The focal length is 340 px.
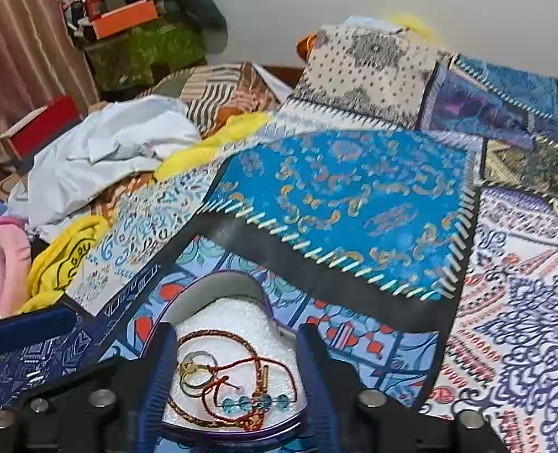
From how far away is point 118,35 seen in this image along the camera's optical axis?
1215 millimetres

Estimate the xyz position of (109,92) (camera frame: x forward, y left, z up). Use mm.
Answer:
(1503, 841, 709)

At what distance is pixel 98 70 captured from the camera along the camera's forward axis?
4.651 ft

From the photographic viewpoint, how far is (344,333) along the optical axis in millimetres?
202

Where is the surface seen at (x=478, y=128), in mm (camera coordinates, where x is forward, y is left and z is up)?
(503, -351, 173)

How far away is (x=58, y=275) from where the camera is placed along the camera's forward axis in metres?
0.471

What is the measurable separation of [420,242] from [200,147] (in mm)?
358

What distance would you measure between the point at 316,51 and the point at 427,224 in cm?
45.7

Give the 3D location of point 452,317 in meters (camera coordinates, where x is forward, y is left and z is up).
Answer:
(0.191, -0.112, -0.055)

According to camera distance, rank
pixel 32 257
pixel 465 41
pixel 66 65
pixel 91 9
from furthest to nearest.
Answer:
pixel 66 65, pixel 91 9, pixel 465 41, pixel 32 257

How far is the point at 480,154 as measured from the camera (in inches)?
14.28

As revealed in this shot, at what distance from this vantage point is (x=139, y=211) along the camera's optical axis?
12.31 inches

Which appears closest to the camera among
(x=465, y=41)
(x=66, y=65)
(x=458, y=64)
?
(x=458, y=64)

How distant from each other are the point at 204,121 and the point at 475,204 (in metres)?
0.778

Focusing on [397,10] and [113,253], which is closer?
[113,253]

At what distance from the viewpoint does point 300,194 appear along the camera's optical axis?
0.286m

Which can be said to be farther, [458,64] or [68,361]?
[458,64]

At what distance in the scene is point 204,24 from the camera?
1463mm

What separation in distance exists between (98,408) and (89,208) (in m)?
0.634

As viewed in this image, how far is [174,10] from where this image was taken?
1288mm

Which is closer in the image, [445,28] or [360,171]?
[360,171]

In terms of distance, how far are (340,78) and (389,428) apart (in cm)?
57.1

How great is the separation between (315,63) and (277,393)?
56.7 cm
